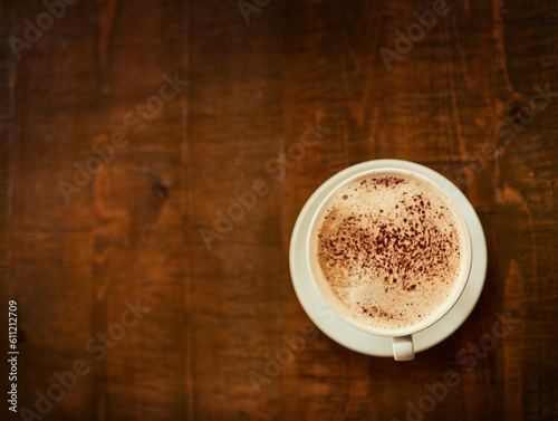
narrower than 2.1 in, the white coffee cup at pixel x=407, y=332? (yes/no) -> no
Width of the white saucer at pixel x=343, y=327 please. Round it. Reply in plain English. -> Something like 6 in.
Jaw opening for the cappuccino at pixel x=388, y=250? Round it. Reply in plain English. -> 4 in
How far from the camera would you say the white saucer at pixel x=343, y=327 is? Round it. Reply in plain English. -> Close to 16 in.
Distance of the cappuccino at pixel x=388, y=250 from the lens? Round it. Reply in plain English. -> It's roughly 15 in from the lens.
